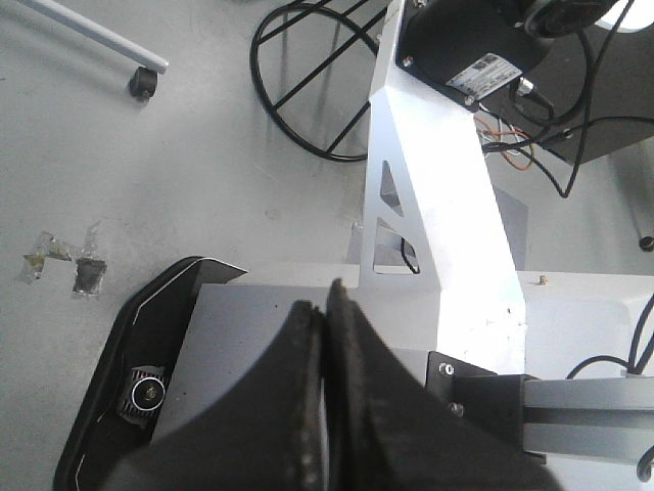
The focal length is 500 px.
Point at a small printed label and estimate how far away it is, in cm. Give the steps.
Position in the image: (492, 71)
Edges: (460, 91), (507, 61)
Size in pixels = √((507 − 460)² + (91 − 61)²) = 56 px
True size ≈ 4.9 cm
Depth = focal length × true size ÷ size in pixels = 500 × 4.9 ÷ 56 = 43.8 cm
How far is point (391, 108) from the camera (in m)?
0.42
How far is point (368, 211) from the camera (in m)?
0.51
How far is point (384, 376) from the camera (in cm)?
8.8
